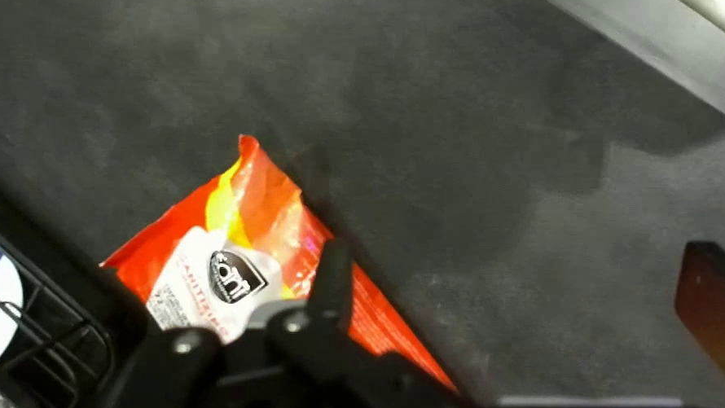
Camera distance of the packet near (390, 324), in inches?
~14.2 inches
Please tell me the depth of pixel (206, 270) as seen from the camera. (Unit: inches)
~13.4 inches
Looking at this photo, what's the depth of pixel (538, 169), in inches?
~12.7 inches
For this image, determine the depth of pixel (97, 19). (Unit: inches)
~15.4 inches
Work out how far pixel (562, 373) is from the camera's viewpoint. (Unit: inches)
~14.0 inches
